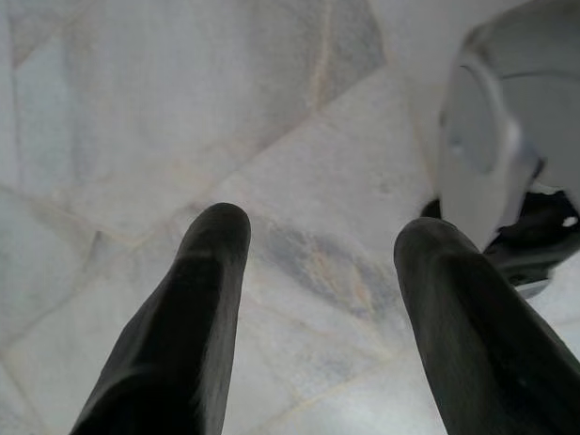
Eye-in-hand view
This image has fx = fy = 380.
Q1. What is the distance between the camera and pixel (273, 361)? Round it.
A1. Around 55 centimetres.

Q2. What is the distance between the camera and pixel (401, 106)? Round it.
A2. Around 49 centimetres.

Q3. What is the distance between the camera and pixel (123, 12)? Round it.
A3. Around 55 centimetres.

Q4. What is the distance between the camera and pixel (91, 129)? Round it.
A4. Around 58 centimetres.

